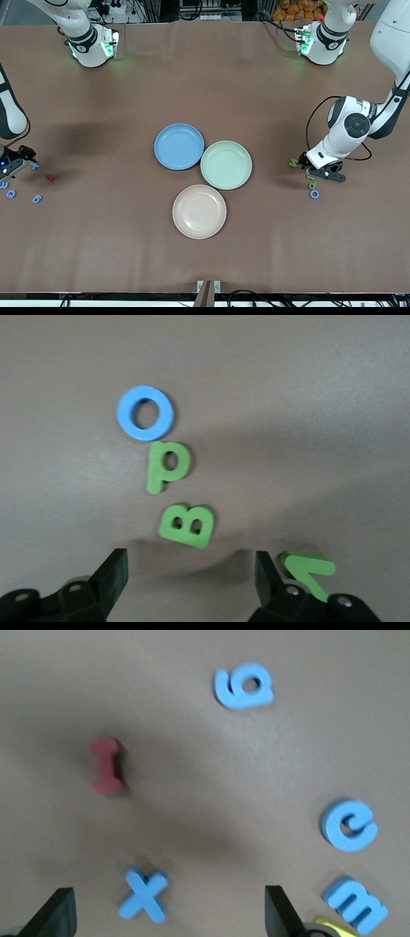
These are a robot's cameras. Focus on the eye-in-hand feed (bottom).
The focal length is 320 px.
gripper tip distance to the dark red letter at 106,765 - 0.081 m
